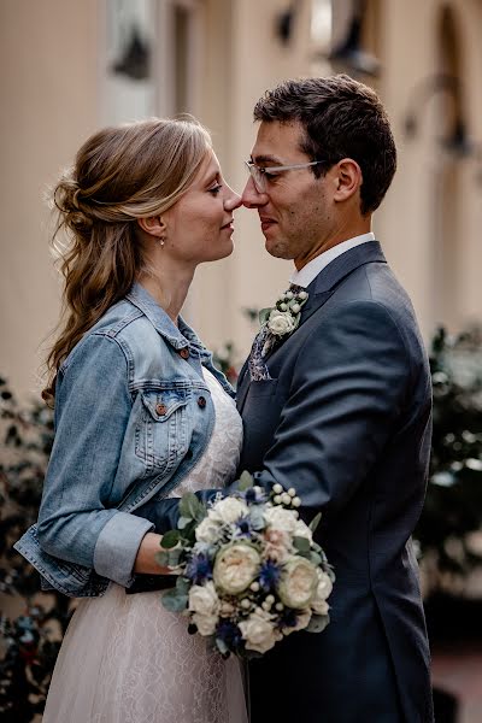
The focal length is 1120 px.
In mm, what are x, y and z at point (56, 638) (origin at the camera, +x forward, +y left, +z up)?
(4332, 712, -1065)

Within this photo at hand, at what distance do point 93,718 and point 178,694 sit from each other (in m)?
0.21

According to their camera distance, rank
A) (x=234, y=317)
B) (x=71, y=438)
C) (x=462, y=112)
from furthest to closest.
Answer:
(x=462, y=112)
(x=234, y=317)
(x=71, y=438)

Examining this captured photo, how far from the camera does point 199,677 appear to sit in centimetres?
269

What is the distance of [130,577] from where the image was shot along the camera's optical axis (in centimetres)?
260

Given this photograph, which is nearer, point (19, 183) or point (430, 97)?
point (19, 183)

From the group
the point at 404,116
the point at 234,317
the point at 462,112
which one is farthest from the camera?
the point at 462,112

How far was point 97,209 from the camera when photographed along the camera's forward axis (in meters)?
2.90

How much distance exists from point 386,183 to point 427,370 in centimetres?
53

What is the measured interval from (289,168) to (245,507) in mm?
935

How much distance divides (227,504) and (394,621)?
1.96ft

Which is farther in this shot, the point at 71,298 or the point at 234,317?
the point at 234,317

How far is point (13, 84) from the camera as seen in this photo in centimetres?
483

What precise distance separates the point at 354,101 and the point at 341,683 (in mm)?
1402

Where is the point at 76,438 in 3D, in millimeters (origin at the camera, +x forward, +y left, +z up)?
(2629, 384, -179)

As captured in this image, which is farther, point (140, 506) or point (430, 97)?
point (430, 97)

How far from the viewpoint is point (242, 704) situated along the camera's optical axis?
278 centimetres

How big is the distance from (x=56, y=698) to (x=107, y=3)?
13.2 ft

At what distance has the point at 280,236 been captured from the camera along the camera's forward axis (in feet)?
9.57

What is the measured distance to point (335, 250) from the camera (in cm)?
286

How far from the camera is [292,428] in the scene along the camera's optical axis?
252cm

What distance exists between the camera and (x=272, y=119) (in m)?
2.84

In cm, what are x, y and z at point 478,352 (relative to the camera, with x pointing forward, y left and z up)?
(595, -126, 5)
